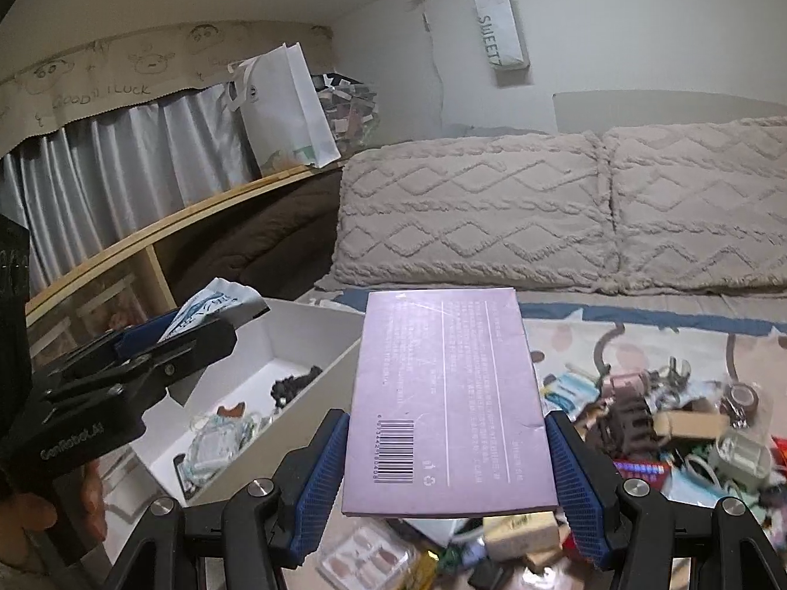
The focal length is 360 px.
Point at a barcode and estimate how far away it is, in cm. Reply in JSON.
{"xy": [396, 453], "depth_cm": 10.4}
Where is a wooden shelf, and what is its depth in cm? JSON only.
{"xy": [152, 238], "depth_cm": 51.8}
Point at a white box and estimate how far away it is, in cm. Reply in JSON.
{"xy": [304, 330], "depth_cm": 50.0}
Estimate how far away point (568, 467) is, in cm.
9.0
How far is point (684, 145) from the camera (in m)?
0.567
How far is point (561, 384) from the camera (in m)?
0.389
